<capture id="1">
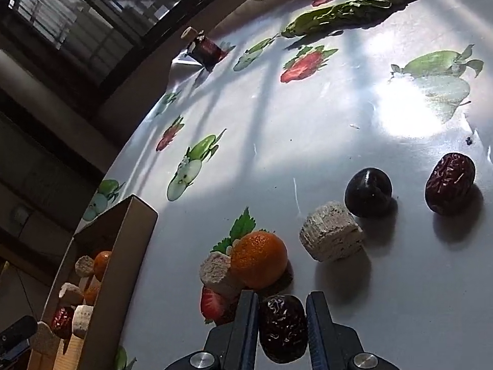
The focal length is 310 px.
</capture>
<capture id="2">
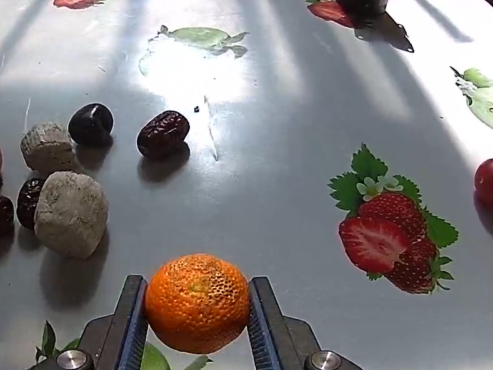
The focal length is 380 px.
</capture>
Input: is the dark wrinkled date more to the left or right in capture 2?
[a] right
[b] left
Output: b
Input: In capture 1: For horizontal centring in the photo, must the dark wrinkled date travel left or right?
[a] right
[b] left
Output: b
